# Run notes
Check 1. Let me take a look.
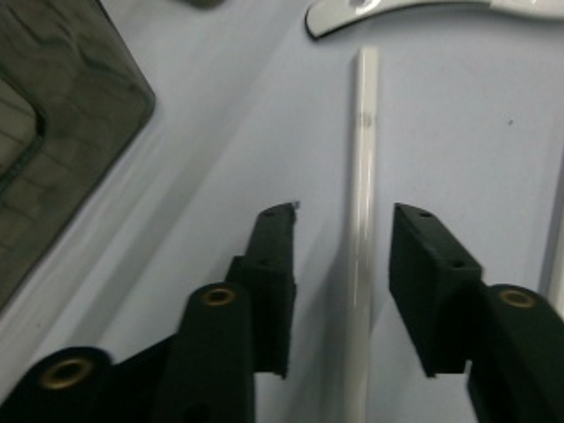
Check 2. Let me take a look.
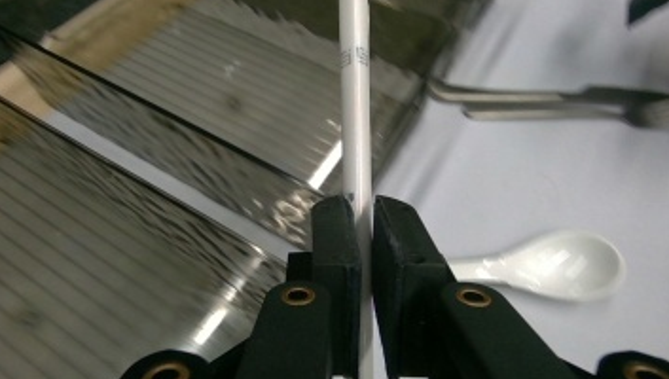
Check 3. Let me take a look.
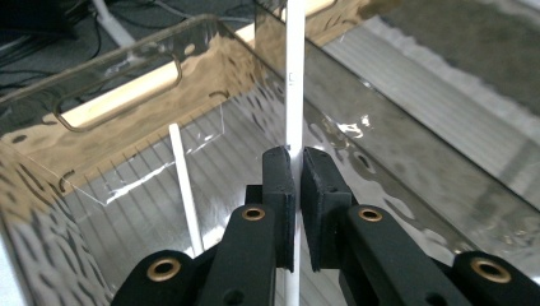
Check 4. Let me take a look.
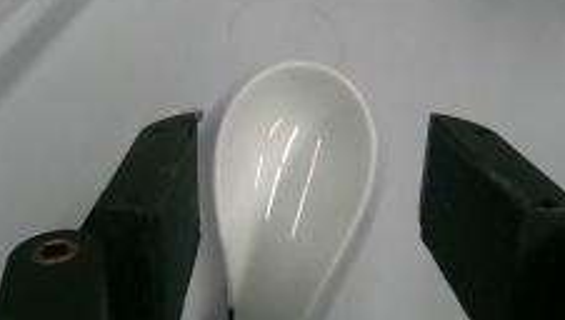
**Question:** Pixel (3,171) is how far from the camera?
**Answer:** approx. 14.1 centimeters

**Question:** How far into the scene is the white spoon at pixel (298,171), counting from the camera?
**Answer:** approx. 15.9 centimeters

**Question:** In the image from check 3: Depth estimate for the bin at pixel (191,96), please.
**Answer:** approx. 23.6 centimeters

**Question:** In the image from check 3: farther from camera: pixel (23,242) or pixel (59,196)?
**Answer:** pixel (59,196)

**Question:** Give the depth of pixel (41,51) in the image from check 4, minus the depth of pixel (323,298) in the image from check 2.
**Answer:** 9.1 centimeters

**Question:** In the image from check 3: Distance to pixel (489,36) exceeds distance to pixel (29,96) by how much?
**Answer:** approx. 7.9 centimeters

